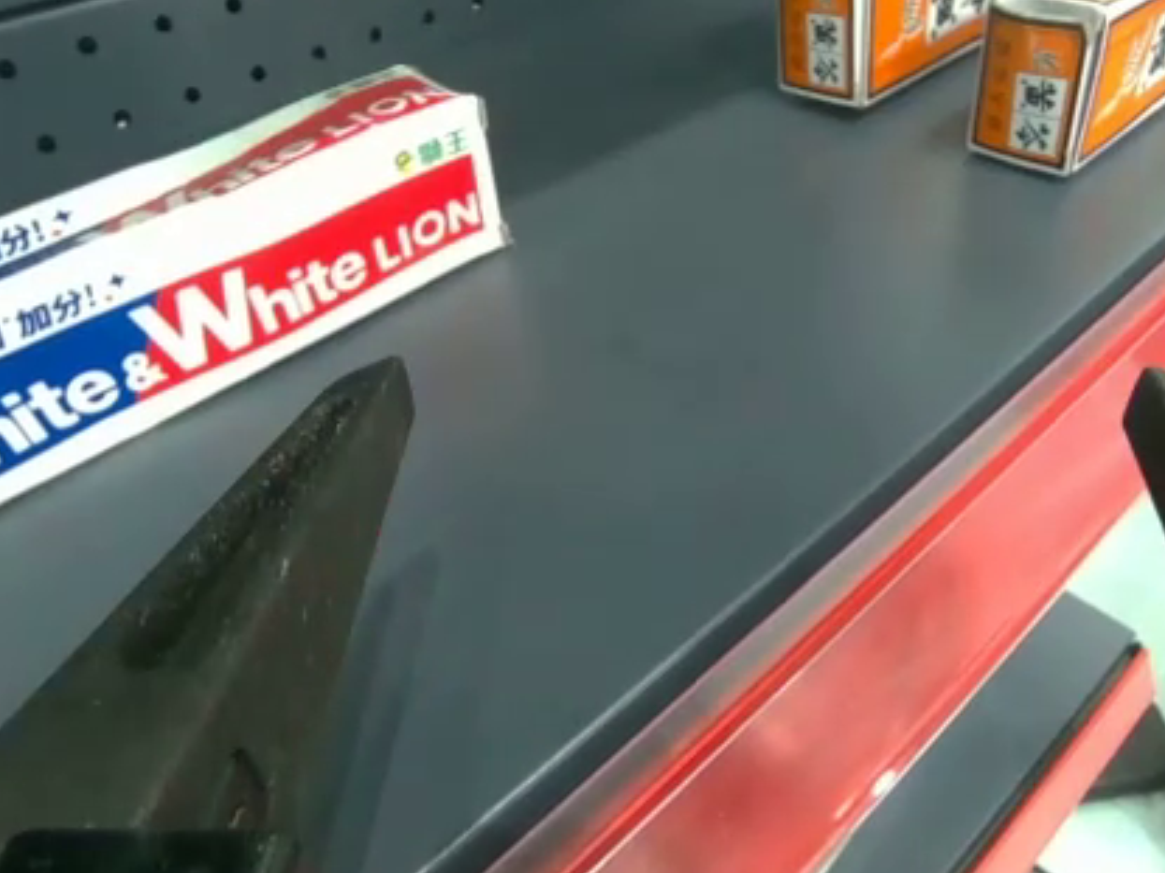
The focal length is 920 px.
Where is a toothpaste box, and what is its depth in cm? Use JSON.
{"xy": [338, 256], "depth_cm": 23.6}
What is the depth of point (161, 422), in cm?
22.1
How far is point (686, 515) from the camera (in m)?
0.192
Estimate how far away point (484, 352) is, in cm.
23.5
